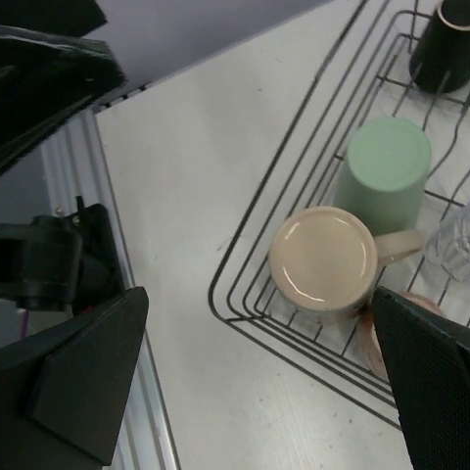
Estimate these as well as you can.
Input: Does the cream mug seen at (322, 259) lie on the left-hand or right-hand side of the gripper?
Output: right
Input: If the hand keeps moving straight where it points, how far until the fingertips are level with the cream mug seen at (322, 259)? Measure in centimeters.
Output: 7.7 centimeters
